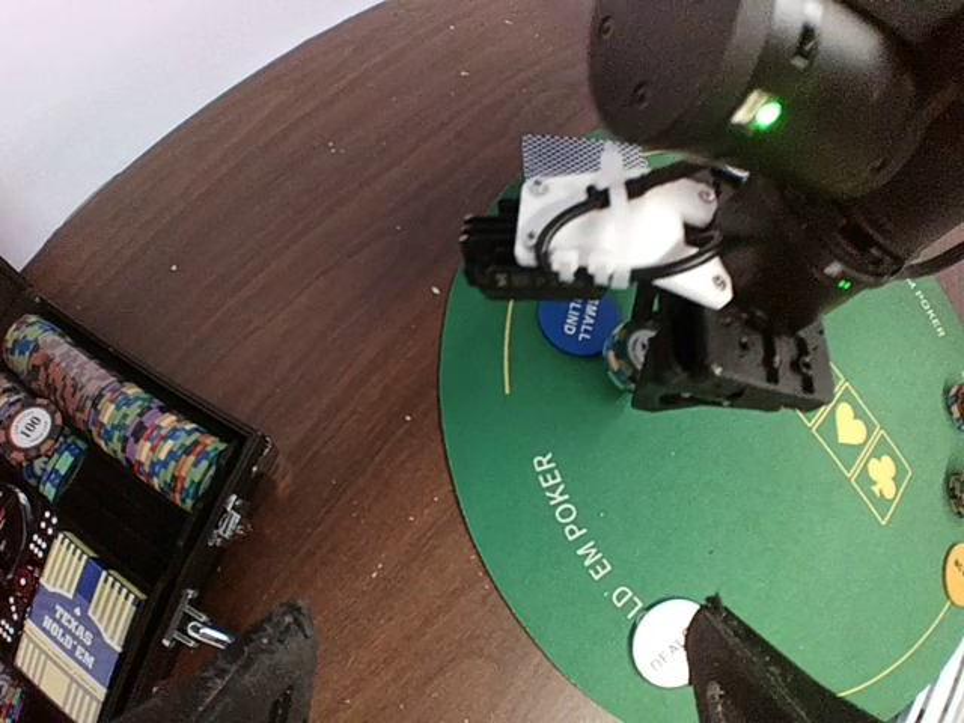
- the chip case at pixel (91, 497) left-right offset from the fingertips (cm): 23 left
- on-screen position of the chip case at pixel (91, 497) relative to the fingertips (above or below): above
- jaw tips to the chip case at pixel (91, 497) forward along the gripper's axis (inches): 4
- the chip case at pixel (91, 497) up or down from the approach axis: down
